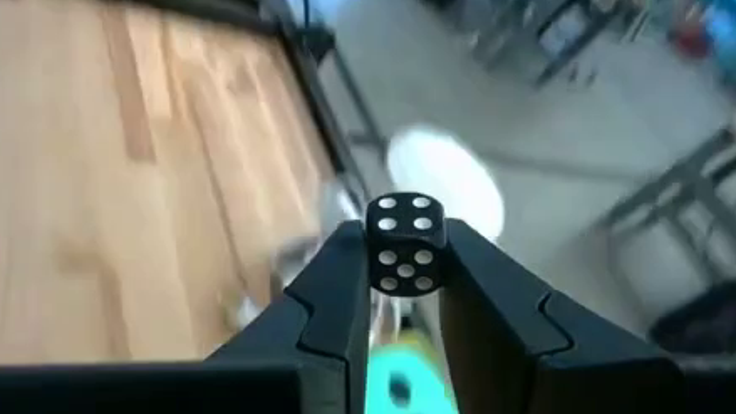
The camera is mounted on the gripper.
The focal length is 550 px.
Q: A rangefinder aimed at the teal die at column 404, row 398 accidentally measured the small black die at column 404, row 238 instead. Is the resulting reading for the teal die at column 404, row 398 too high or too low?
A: too low
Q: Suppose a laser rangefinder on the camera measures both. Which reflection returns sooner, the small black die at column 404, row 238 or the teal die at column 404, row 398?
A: the small black die
